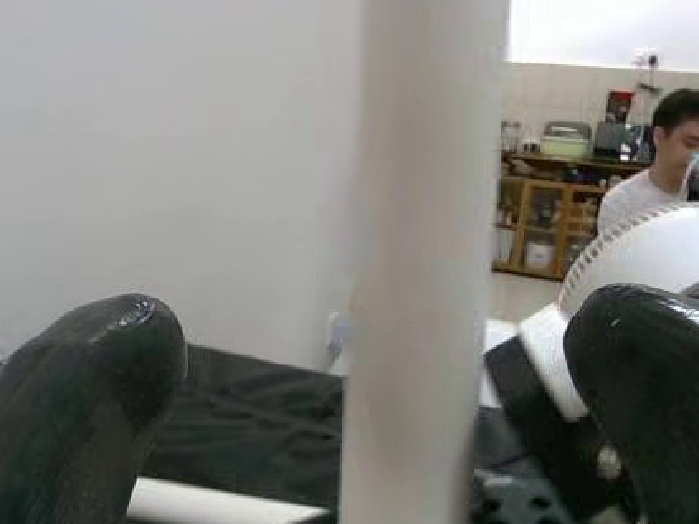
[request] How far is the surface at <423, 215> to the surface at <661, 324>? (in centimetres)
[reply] 3.9 centimetres
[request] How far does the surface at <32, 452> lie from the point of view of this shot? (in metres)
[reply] 0.061 metres
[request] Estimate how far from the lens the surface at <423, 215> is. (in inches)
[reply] 4.2 inches
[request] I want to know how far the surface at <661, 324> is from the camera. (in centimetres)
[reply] 8.3 centimetres
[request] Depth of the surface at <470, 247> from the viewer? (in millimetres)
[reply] 111 millimetres
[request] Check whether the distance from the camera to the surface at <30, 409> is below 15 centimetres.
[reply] yes
